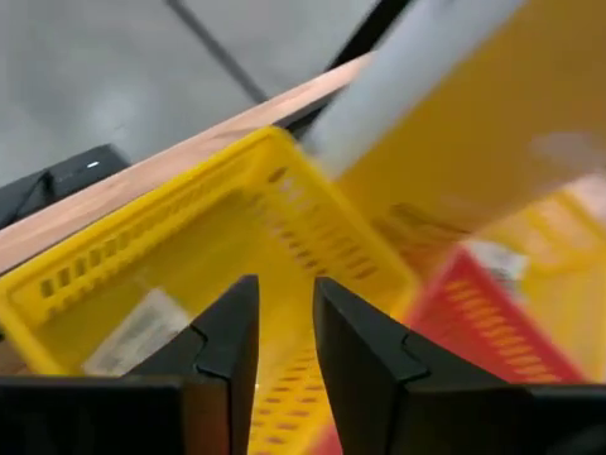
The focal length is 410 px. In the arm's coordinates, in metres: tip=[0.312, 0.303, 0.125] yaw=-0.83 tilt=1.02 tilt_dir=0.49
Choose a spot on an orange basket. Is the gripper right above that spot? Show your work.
Orange basket: pixel (466, 316)
Going straight down, the gripper lands at: (186, 396)
Gap right in the picture ≈ 0.164 m
Gap up in the picture ≈ 0.056 m
Picture right, in the arm's axes = (cos(yaw), sin(yaw)) = (cos(-0.83), sin(-0.83)) = (0.675, -0.738)
Picture up, in the arm's axes = (-sin(yaw), cos(yaw)) = (0.738, 0.675)
Move = gap right · picture right + gap up · picture up = 0.164 · (0.675, -0.738) + 0.056 · (0.738, 0.675) = (0.152, -0.083) m
Goal = tip + move = (0.312, 0.303) + (0.152, -0.083) = (0.464, 0.220) m
Distance to move = √(0.152² + (-0.083)²) = 0.173 m
Lined up (within 0.02 m)? 0.173 ≥ 0.02, so no
